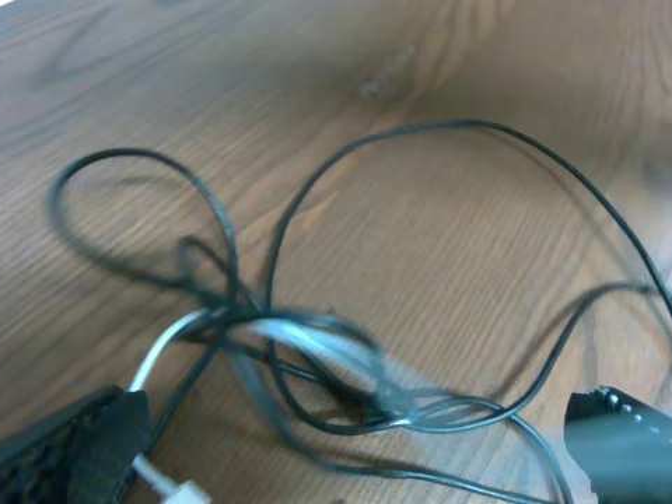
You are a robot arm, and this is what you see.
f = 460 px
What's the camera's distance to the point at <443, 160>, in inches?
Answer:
The camera is 13.7 in from the point at <443, 160>.
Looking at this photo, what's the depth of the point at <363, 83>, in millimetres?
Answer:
389 mm.
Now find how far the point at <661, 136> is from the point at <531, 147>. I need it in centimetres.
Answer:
Around 13.0 cm, point to point.
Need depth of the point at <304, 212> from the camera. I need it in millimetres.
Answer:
It's roughly 314 mm from the lens.
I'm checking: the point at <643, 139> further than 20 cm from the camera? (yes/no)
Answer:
Yes.
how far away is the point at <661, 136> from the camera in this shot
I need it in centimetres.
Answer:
That's 38.2 cm.
